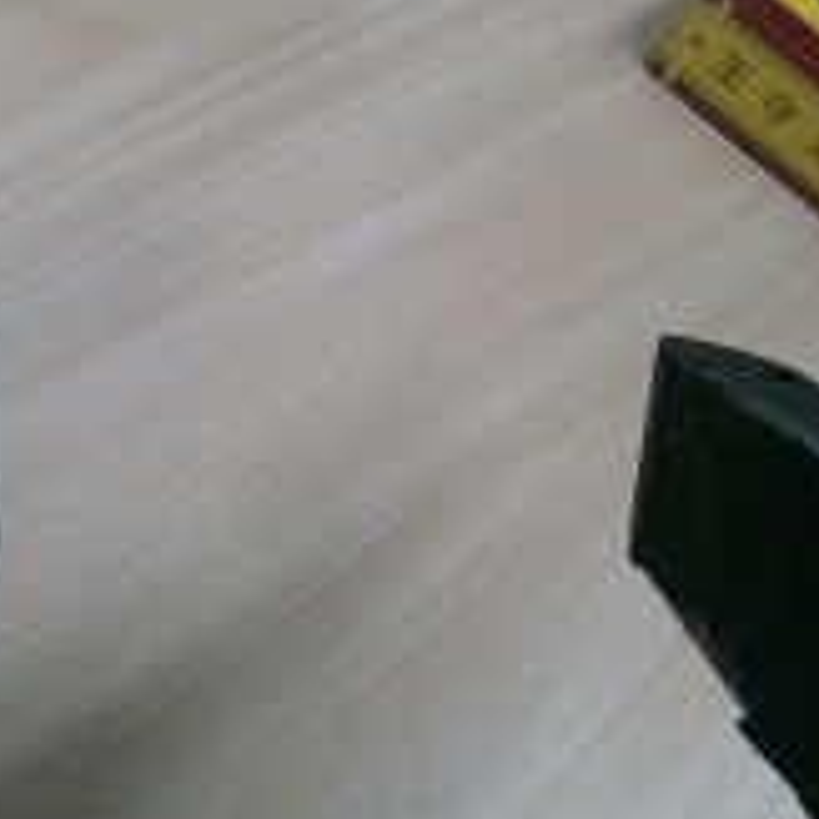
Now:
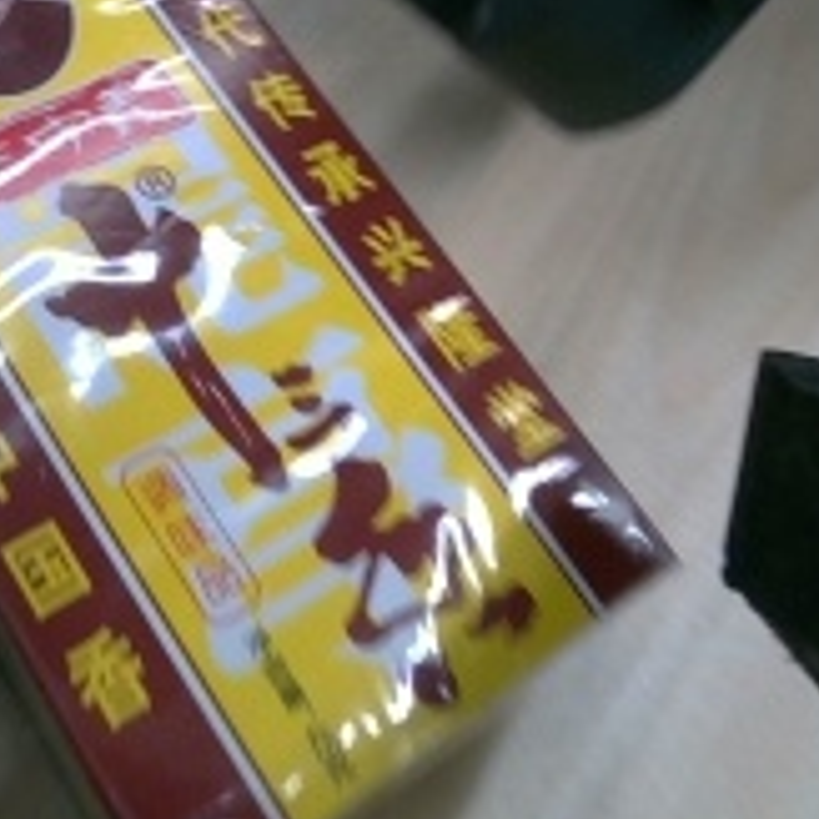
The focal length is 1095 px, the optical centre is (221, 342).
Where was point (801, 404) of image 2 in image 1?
on the gripper
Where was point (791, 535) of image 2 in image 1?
on the gripper
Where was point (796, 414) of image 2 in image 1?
on the gripper
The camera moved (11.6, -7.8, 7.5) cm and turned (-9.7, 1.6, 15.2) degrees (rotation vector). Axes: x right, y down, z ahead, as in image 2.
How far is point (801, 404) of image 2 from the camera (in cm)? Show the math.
Same point in image 1: it moves with the camera, so can't triangulate
Estimated depth ≈ 8.4 cm
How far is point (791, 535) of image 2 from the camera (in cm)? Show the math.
Same point in image 1: it moves with the camera, so can't triangulate
Estimated depth ≈ 8.6 cm
